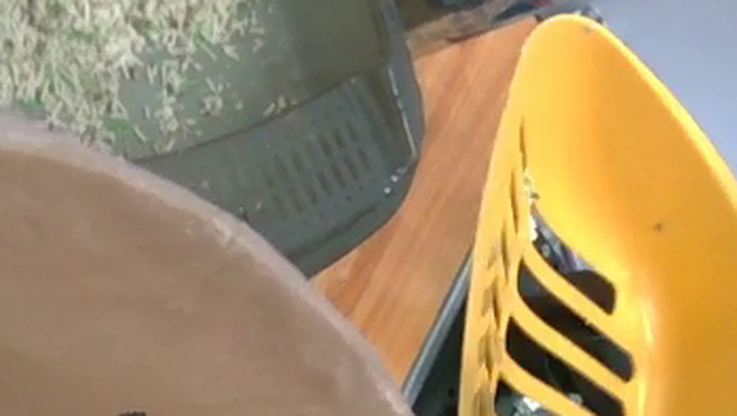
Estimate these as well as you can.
Operator: Which of these two is further from the camera: the point at (x=649, y=212), the point at (x=463, y=49)? Tell me briefly.
Robot: The point at (x=463, y=49), by depth.
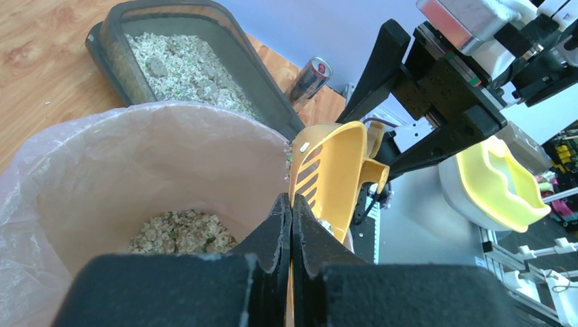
Operator: Which of these two is further from the camera: the point at (x=28, y=146), the point at (x=552, y=72)? Tell me briefly.
Robot: The point at (x=552, y=72), by depth.
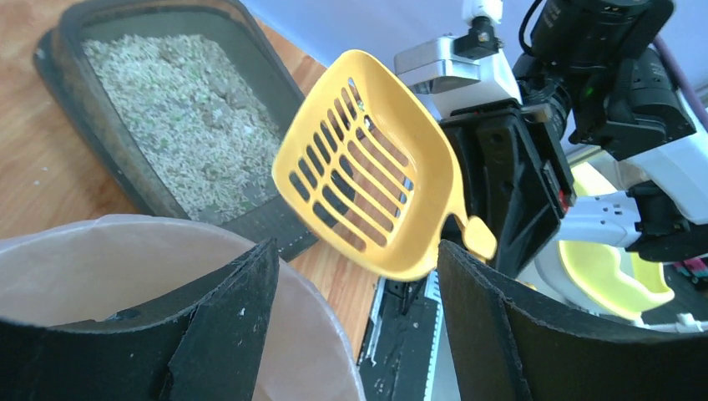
Operator: Which of these two is further from the camera: the point at (x=146, y=109), the point at (x=318, y=336)? Tell me briefly.
Robot: The point at (x=146, y=109), by depth.
